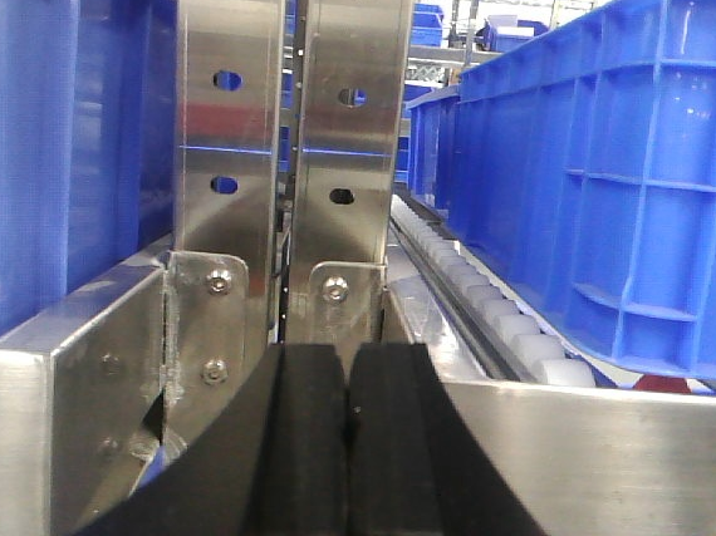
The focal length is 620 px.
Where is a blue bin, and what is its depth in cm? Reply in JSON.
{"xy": [603, 196], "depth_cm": 28.7}
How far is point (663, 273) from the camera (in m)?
0.270
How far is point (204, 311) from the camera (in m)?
0.302
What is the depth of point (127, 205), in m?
0.352
